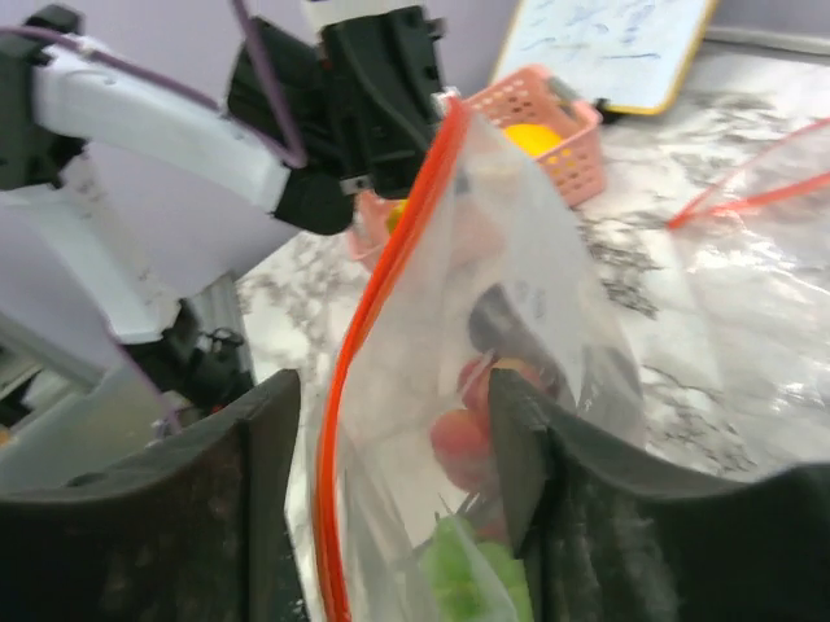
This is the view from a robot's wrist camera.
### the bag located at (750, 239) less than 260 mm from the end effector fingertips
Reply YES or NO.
NO

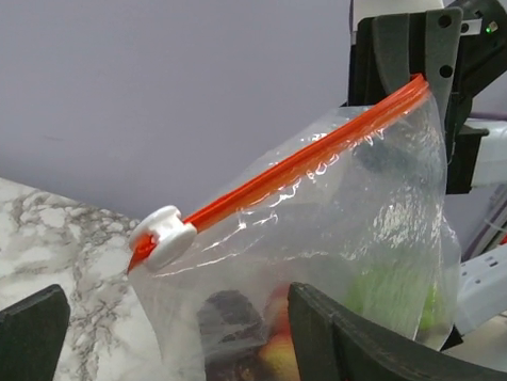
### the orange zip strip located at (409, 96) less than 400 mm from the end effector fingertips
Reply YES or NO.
YES

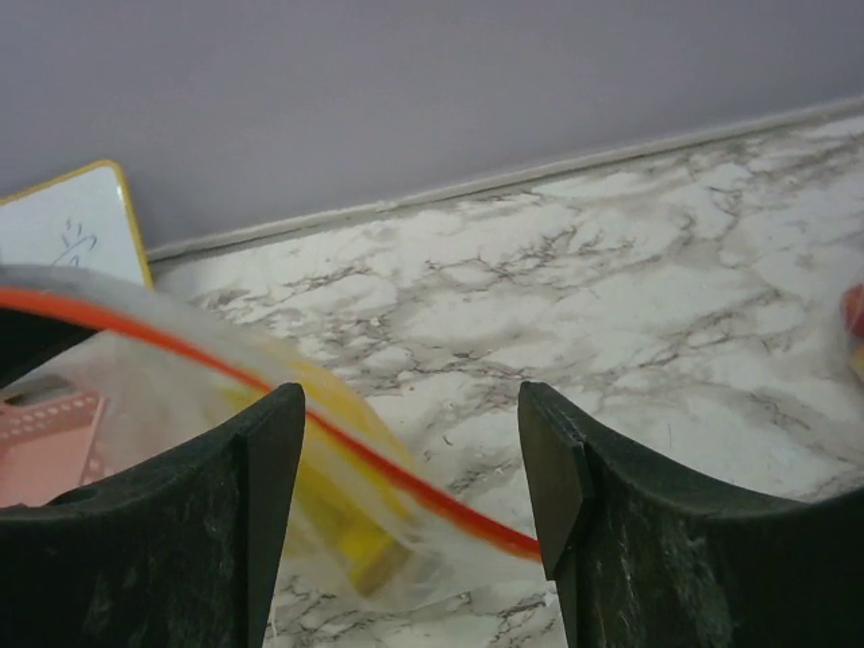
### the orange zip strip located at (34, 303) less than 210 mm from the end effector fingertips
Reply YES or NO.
YES

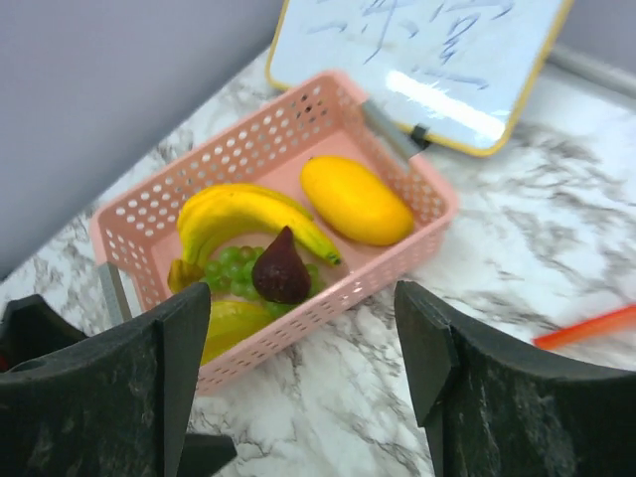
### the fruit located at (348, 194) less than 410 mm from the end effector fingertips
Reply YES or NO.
YES

